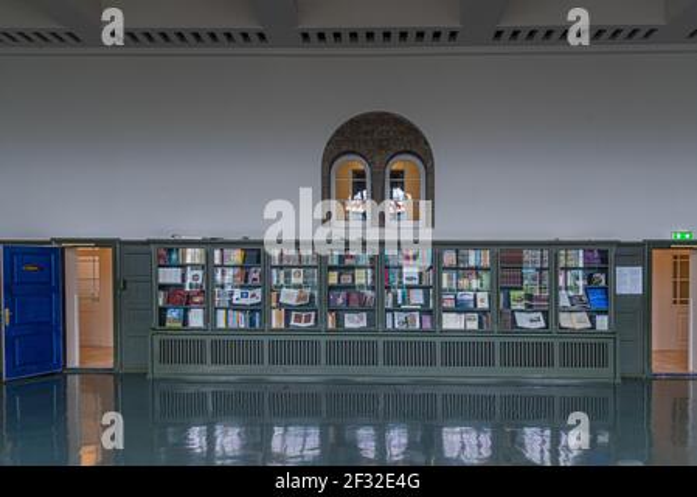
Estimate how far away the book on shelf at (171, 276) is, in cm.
827.3
